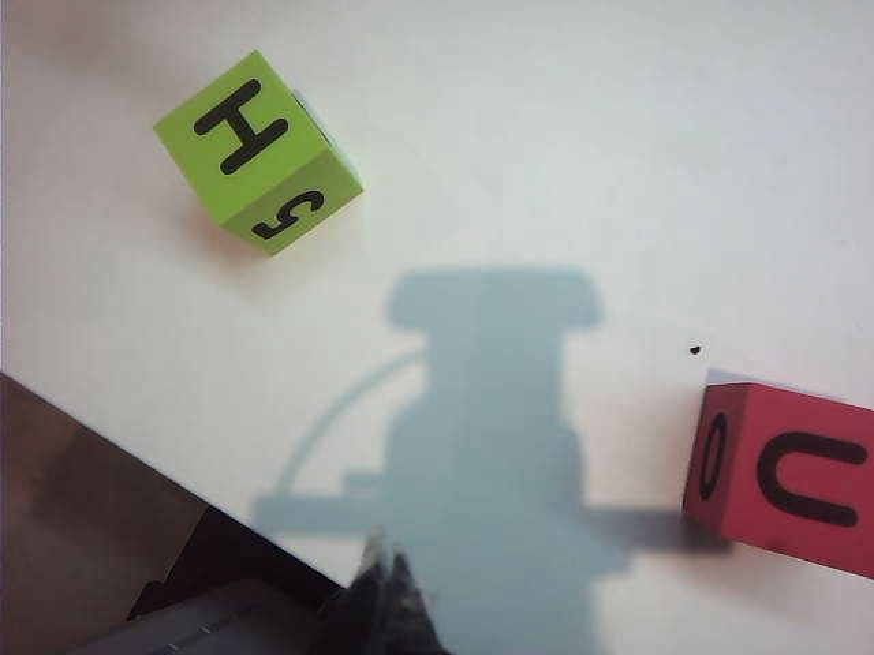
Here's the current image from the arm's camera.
| fingers to the lime green block located at (253, 150) forward along the tool axis (meters) | 0.17 |
| the lime green block located at (253, 150) alignment move from the gripper's centerline (meters; count right and up as positive) | -0.07, 0.02 |
| the red block located at (785, 478) distance to camera (meters) | 0.20 |
| sideways alignment to the red block located at (785, 478) (meters; positive means right) | 0.11 |
